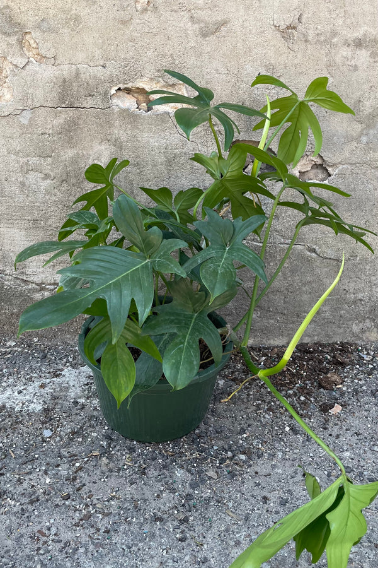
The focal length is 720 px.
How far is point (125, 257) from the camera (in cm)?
105.9
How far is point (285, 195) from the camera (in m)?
1.496
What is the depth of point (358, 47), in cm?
141.8
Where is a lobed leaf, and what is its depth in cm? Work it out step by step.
Location: (48, 249)
Edges: (16, 257), (86, 242)
Apparent size = √((86 - 16)² + (257 - 242)²) = 72 px
Actual size ≈ 11.6 cm
Distance = focal length · actual size / apparent size = 720 · 11.6 / 72 = 116.0 cm
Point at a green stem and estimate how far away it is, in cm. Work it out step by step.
Location: (257, 278)
Edges: (243, 344), (283, 184)
Apparent size = √((283 - 243)² + (344 - 184)²) = 165 px
Actual size ≈ 30.1 cm
Distance = focal length · actual size / apparent size = 720 · 30.1 / 165 = 131.3 cm
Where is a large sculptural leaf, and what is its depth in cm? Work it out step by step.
Location: (104, 284)
Edges: (20, 322), (184, 244)
Apparent size = √((184 - 20)² + (322 - 244)²) = 182 px
Actual size ≈ 25.6 cm
Distance = focal length · actual size / apparent size = 720 · 25.6 / 182 = 101.3 cm
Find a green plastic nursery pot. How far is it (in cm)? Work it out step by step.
Location: (158, 401)
Edges: (101, 406), (211, 396)
Apparent size = √((211 - 101)² + (406 - 396)²) = 110 px
Actual size ≈ 19.6 cm
Distance = focal length · actual size / apparent size = 720 · 19.6 / 110 = 128.3 cm
